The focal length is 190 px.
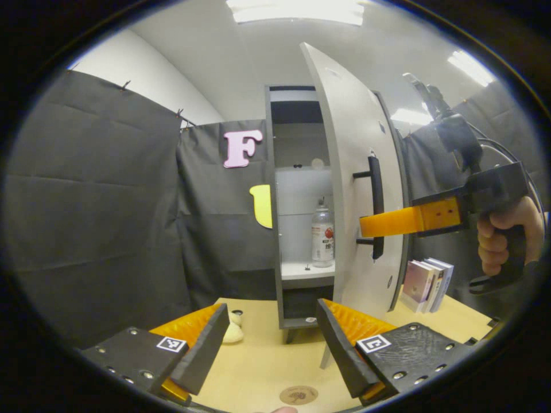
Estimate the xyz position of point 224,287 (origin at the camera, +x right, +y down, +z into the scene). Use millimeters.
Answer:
(-317, 572, 1016)

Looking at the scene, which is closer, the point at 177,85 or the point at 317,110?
the point at 317,110

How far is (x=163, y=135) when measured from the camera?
3.322ft

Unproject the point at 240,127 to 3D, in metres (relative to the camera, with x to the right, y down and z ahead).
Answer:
(-0.262, -0.675, 1.237)

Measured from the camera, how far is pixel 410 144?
3.837ft

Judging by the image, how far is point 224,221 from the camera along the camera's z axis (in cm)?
107.2

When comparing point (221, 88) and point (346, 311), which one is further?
point (221, 88)

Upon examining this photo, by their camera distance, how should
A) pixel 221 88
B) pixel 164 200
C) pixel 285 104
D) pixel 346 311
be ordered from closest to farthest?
pixel 346 311, pixel 285 104, pixel 164 200, pixel 221 88

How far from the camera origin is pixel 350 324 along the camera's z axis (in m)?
0.091

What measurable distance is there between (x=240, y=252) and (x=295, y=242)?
1.407 ft

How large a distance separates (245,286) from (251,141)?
108.6cm

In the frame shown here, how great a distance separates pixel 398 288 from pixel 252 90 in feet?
9.511

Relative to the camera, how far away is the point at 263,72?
1768 mm

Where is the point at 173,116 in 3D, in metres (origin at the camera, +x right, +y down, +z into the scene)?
(-0.796, -0.810, 1.116)

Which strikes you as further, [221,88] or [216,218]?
[221,88]

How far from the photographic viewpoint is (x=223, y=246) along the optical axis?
1058 millimetres

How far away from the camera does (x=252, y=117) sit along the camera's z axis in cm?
292.9

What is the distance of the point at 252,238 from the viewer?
3.475ft

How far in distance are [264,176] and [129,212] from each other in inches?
33.18

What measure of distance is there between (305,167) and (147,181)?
86.4cm

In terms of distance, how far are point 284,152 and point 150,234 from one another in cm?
84.7

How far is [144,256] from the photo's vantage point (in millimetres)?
755

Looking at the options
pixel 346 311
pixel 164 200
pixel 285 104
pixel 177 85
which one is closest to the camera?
pixel 346 311
